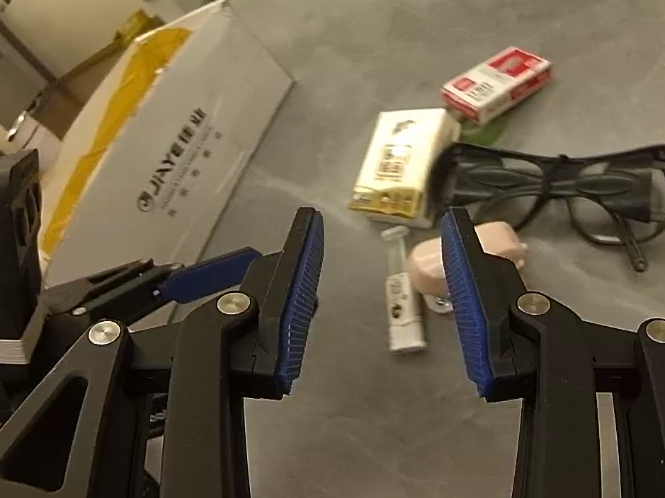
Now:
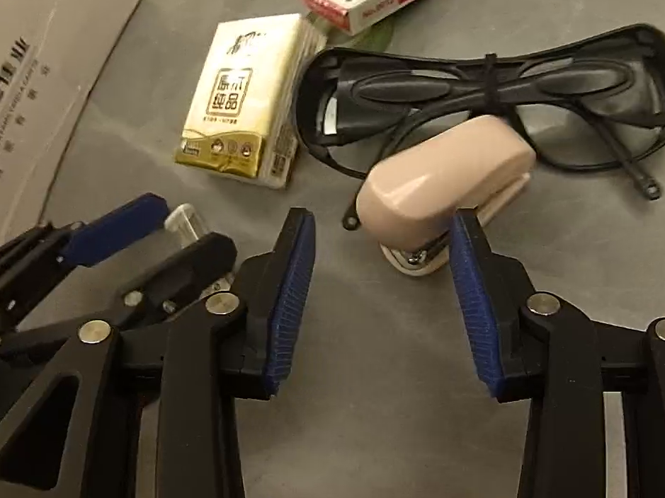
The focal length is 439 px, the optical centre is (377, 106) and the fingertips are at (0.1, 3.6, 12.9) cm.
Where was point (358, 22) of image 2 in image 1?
[485, 115]
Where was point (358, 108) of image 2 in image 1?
[468, 185]
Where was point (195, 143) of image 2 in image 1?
[367, 195]
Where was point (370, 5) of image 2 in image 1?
[492, 104]
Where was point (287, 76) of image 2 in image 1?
[435, 153]
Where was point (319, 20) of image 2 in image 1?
[454, 112]
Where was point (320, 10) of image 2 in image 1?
[456, 105]
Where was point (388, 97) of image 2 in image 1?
[485, 180]
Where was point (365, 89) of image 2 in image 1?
[472, 173]
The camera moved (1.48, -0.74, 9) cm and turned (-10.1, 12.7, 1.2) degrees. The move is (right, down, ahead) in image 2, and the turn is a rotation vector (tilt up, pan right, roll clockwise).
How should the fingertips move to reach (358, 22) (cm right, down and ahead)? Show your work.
In image 1: (485, 115)
Lens distortion: too large to triangulate
Depth by eye ≈ 19.0 cm
Right of the camera = (x - centre x) * depth / focal length = (358 - 377) * 19.0 / 439 = -0.8 cm
Down from the camera = (y - centre y) * depth / focal length = (22 - 106) * 19.0 / 439 = -3.6 cm
From the fingertips = (right, down, depth) - fingertips = (-0.8, -3.6, 19.0) - (0.1, 3.6, 12.9) = (-0.9, -7.2, 6.1) cm
Is that point where the fingertips would close? no
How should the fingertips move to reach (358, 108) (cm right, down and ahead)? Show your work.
In image 1: (468, 185)
Lens distortion: too large to triangulate
Depth by eye ≈ 16.5 cm
Right of the camera = (x - centre x) * depth / focal length = (358 - 377) * 16.5 / 439 = -0.7 cm
Down from the camera = (y - centre y) * depth / focal length = (108 - 106) * 16.5 / 439 = 0.1 cm
From the fingertips = (right, down, depth) - fingertips = (-0.7, 0.1, 16.5) - (0.1, 3.6, 12.9) = (-0.8, -3.5, 3.6) cm
Is that point where the fingertips would close? no
